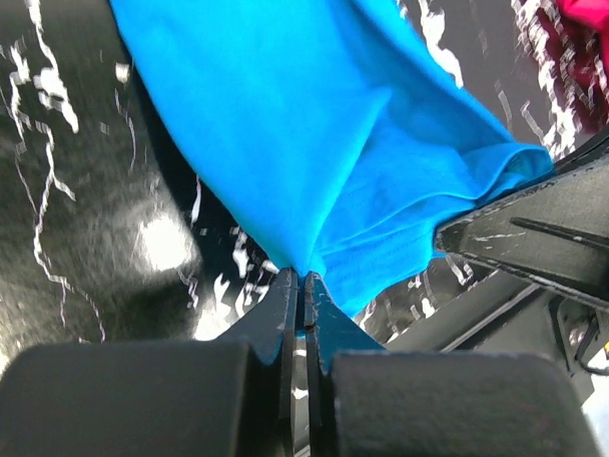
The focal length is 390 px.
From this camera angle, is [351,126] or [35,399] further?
[351,126]

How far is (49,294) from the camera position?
170 mm

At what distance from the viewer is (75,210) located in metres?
0.18

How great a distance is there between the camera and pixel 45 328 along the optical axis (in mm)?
169

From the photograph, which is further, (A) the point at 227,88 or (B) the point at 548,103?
(B) the point at 548,103

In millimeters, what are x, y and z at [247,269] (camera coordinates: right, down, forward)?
(-31, 22, 214)

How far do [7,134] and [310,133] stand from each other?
0.14m

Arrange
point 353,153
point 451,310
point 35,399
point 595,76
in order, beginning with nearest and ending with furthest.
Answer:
point 35,399 < point 353,153 < point 451,310 < point 595,76

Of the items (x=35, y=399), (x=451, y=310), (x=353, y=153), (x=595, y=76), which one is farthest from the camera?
(x=595, y=76)

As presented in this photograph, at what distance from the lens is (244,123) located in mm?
195

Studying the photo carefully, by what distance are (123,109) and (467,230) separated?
0.17 meters

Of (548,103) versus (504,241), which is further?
(548,103)

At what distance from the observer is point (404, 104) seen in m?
0.22

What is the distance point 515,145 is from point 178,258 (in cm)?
16.8

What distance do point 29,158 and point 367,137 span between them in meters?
0.16

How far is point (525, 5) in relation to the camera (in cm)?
35.4

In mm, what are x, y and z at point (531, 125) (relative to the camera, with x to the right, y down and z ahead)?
(205, -93, 349)

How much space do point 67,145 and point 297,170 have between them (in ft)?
0.34

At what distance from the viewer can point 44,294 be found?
0.555 feet

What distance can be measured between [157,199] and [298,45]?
0.385 ft

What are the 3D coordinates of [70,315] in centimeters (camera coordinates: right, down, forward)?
(-10.5, 3.9, 17.3)

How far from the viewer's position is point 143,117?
0.19m

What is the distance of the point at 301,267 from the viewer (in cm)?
14.3
